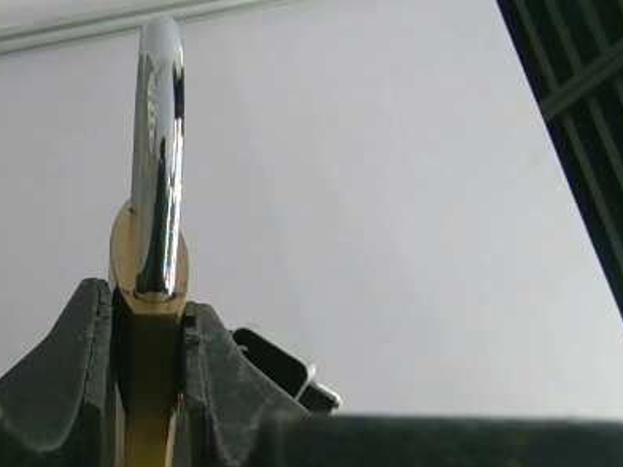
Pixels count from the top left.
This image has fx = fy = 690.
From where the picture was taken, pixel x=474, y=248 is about 39.2 inches away.
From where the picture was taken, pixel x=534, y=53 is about 116.6 inches away.
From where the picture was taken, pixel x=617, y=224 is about 108.3 inches away.
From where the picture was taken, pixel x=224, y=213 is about 36.3 inches away.
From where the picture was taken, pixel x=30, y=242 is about 33.4 inches away.
